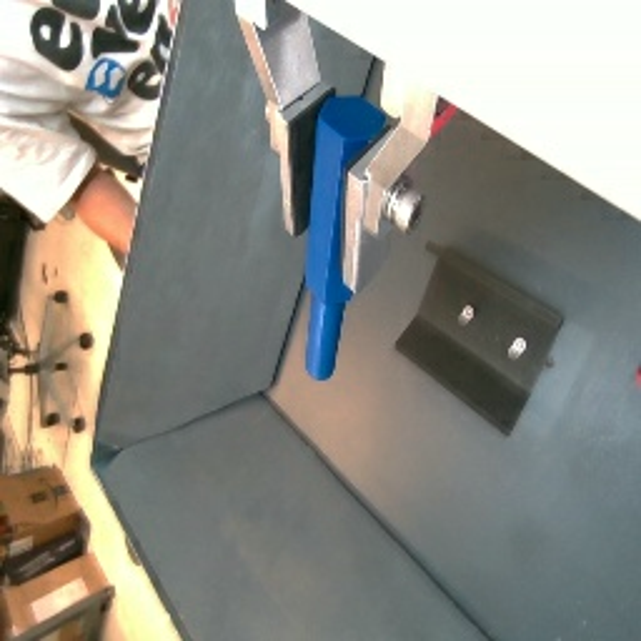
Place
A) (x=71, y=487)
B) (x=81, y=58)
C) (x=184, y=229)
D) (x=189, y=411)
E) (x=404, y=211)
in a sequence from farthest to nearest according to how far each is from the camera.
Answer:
(x=71, y=487) > (x=81, y=58) > (x=189, y=411) > (x=184, y=229) > (x=404, y=211)

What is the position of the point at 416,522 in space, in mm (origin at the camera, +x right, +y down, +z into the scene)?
(110, 162, 415)

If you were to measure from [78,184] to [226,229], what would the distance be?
1.355 feet

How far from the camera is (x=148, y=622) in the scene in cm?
183.0

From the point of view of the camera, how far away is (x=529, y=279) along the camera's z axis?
0.36 m

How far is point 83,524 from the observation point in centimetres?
218.9

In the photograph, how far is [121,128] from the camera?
751 mm

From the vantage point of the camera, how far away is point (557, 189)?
0.34 metres

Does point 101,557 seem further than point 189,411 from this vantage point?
Yes

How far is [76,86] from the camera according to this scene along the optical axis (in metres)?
0.65

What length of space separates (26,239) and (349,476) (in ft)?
9.99

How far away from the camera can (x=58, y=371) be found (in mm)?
2376

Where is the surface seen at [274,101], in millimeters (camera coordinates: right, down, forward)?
(-13, -56, 132)

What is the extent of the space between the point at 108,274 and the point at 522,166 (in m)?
2.09

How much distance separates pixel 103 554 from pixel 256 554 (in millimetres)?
2082

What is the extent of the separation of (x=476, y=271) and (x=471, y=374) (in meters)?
0.07

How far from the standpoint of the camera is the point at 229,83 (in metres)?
0.43

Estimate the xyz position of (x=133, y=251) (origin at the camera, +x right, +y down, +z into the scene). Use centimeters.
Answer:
(-21.6, -6.2, 46.9)

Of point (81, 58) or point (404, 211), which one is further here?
point (81, 58)

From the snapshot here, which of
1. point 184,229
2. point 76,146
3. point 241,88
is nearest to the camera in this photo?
point 241,88

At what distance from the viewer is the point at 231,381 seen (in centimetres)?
52.0

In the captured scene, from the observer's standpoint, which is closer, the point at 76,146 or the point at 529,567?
the point at 529,567

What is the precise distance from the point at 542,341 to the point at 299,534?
29.3 cm
